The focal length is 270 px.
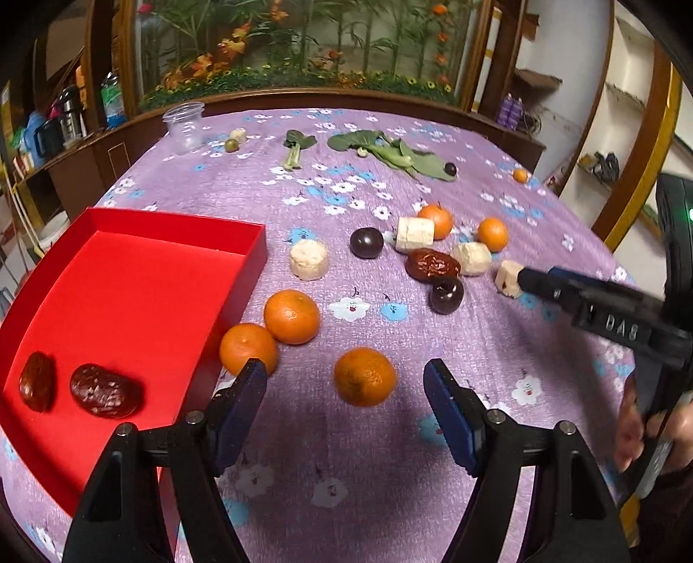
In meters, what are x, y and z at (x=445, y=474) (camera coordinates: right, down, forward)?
(0.057, 0.104, 0.118)

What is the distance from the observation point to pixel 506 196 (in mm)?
364

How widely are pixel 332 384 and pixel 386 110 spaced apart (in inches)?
54.24

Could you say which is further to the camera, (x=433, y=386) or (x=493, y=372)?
(x=493, y=372)

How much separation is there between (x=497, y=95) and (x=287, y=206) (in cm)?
166.3

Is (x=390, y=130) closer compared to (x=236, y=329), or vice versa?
(x=236, y=329)

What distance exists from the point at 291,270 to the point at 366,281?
0.059 meters

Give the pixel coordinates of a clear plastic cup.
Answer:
(186, 127)

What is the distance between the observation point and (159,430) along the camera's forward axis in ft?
0.209

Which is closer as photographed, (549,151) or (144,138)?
(144,138)

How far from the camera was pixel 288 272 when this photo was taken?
205mm

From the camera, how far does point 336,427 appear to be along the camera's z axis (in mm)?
134

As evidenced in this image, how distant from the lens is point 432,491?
11.1 centimetres

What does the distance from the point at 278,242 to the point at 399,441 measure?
182 mm

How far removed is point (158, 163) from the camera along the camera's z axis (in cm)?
33.8

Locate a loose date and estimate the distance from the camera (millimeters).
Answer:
(432,264), 196 millimeters

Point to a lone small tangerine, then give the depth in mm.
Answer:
[519,175], 420 mm

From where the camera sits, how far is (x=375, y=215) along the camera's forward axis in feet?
0.878

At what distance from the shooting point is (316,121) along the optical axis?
19.30 inches

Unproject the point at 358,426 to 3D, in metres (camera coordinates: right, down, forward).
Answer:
(0.007, 0.075, 0.135)

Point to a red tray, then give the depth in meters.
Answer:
(143, 282), 0.175 meters
